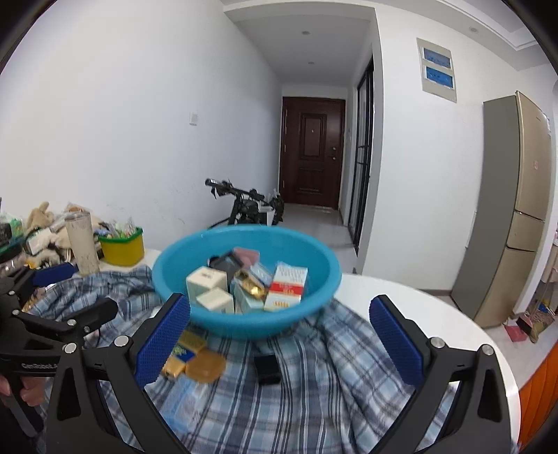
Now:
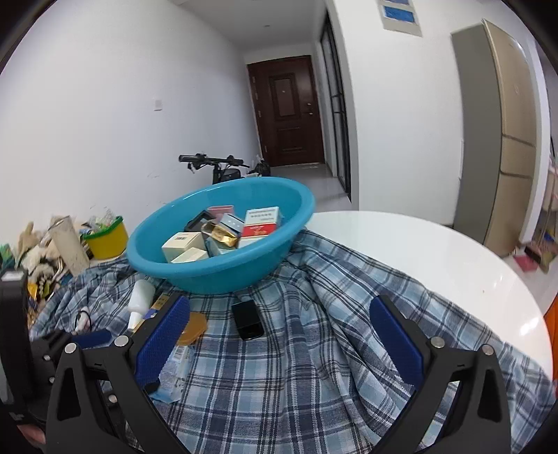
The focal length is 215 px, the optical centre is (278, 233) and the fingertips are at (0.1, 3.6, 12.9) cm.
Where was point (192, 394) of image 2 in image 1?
[206, 427]
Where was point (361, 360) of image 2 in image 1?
[363, 417]
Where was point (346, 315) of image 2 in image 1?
[355, 379]
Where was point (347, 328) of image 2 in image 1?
[355, 390]
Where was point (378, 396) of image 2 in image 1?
[371, 444]
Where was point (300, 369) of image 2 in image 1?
[312, 419]
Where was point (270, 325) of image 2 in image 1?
[286, 377]
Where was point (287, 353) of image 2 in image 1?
[301, 404]
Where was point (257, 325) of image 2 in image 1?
[276, 376]
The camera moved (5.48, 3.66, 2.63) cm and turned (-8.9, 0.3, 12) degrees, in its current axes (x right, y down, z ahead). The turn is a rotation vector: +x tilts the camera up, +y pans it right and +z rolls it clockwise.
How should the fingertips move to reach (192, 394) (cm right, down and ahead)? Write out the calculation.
Match in image 1: (206, 427)
Lens distortion: too large to triangulate
Estimated depth ~ 17.2 cm
Right of the camera ~ -9.3 cm
Down from the camera ~ 17.6 cm
From the fingertips = (right, down, depth) - fingertips = (-9.3, 17.6, 17.2) - (0.1, 3.6, 12.9) = (-9.4, 14.0, 4.3) cm
Between the fingers? no
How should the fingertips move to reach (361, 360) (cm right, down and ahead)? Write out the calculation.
Match in image 1: (363, 417)
Lens distortion: too large to triangulate
Estimated depth ~ 16.0 cm
Right of the camera ~ 7.6 cm
Down from the camera ~ 11.6 cm
From the fingertips = (right, down, depth) - fingertips = (7.6, 11.6, 16.0) - (0.1, 3.6, 12.9) = (7.5, 8.0, 3.1) cm
Between the fingers? no
